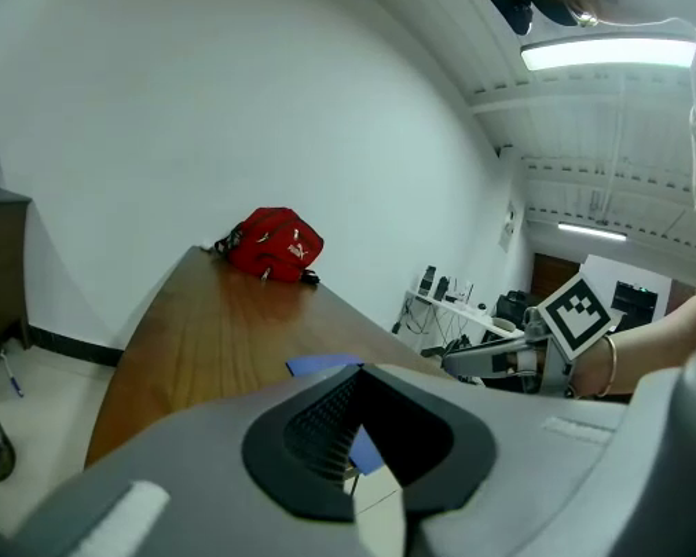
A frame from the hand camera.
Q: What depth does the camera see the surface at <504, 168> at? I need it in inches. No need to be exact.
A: Roughly 81 in.
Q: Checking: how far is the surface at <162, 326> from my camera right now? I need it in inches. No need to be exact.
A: Its depth is about 11 in.
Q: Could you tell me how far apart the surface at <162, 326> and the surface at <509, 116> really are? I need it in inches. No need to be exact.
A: I get 121 in.
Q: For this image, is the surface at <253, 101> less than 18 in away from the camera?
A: Nope.
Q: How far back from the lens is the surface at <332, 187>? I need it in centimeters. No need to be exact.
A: About 109 cm from the camera.
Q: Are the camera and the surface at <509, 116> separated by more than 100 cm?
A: Yep.
